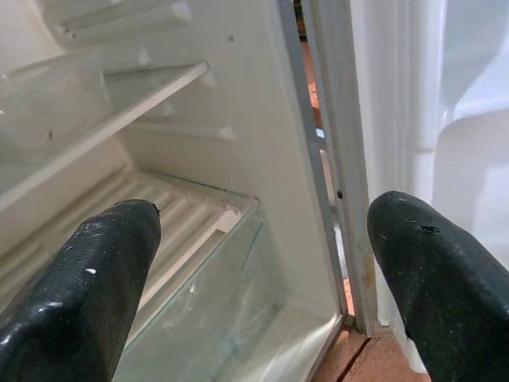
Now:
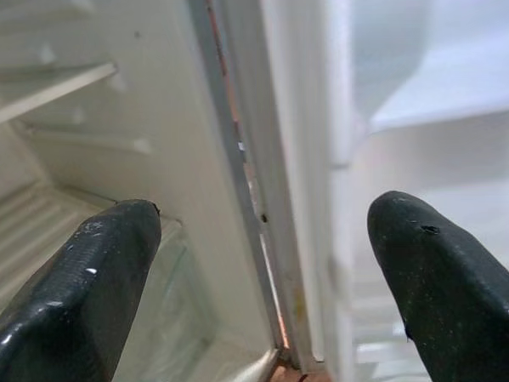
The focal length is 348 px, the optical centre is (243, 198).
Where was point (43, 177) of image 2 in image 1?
[129, 163]
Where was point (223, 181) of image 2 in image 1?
[302, 163]
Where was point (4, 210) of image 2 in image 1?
[99, 193]
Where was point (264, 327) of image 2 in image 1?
[332, 294]
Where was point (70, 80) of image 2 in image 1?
[168, 79]
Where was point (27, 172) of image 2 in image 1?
[114, 159]
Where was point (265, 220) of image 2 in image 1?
[340, 196]
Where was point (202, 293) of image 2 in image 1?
[274, 264]
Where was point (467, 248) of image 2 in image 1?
on the gripper
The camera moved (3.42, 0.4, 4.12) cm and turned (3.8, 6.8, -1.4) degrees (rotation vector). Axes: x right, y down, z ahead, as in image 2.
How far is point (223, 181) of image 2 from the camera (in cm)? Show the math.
In image 1: (302, 163)
Lens distortion: small
Without the rotation = (302, 163) rotated by (-3.8, -6.8, 1.4) degrees = (261, 187)
Shift in x = 261 − 223 = 38 px
Pixels from centre = 261 − 243 = 18 px
Depth = (focal length × move right − pixels from centre × move ahead) ÷ shift = (348 × 3.42 − 18 × 4.12) ÷ 38 = (1190.16 − 74.16) ÷ 38 = 1116 ÷ 38 = 29.4 cm
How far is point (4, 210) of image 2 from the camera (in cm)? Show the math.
In image 1: (99, 193)
Lens distortion: small
Without the rotation = (99, 193) rotated by (-3.8, -6.8, 1.4) degrees = (48, 212)
Shift in x = 48 − 4 = 44 px
Pixels from centre = 48 − 243 = -195 px
Depth = (focal length × move right − pixels from centre × move ahead) ÷ shift = (348 × 3.42 − (-195) × 4.12) ÷ 44 = (1190.16 − (-803.4)) ÷ 44 = 1993.56 ÷ 44 = 45.3 cm
